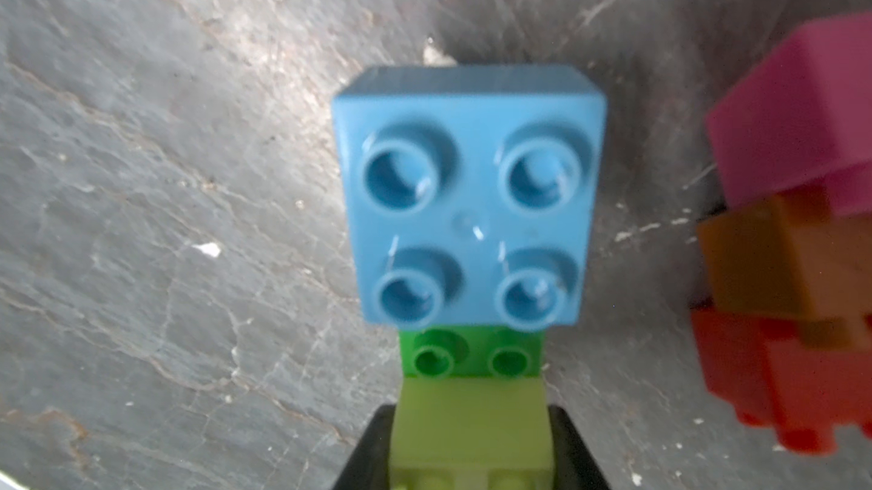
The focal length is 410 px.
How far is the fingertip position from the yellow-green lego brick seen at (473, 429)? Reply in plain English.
Around 1.7cm to the yellow-green lego brick seen at (473, 429).
